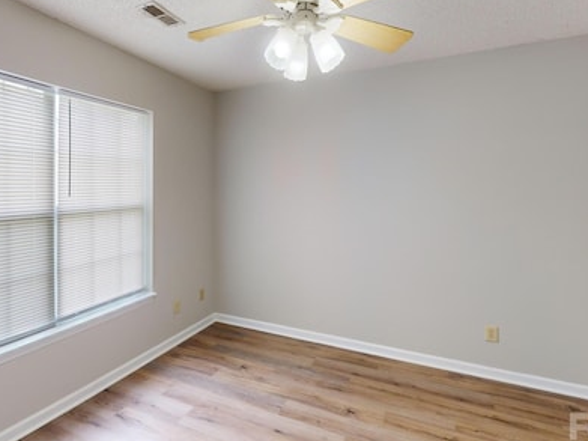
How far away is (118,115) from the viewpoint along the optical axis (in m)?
2.74

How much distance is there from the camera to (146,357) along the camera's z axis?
9.60 ft

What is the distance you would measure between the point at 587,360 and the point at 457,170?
1.57 meters

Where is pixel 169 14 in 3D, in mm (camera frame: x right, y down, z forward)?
(-761, -1234, 2160)

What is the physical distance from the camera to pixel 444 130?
313 centimetres

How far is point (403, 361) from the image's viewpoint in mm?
3249

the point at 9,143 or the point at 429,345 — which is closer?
the point at 9,143

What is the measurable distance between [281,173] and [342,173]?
60 centimetres

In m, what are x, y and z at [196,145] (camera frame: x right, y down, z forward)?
(-1.01, -0.76, 3.65)

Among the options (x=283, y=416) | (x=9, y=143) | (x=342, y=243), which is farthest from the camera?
(x=342, y=243)

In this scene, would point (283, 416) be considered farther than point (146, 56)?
No

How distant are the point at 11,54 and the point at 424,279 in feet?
10.7

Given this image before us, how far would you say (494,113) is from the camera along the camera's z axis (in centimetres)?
301

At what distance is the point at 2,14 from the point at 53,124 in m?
0.63

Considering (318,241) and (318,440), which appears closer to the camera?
(318,440)

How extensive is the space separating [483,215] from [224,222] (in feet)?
7.74

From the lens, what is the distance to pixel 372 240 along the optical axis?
132 inches

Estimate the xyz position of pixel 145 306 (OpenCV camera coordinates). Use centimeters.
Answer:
(-127, 72, 295)

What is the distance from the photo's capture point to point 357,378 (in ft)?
9.56

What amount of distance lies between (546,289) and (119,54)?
356cm

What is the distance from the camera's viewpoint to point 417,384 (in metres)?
2.87

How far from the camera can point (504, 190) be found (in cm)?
300

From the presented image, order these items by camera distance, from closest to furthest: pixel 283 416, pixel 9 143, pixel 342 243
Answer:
pixel 9 143 → pixel 283 416 → pixel 342 243
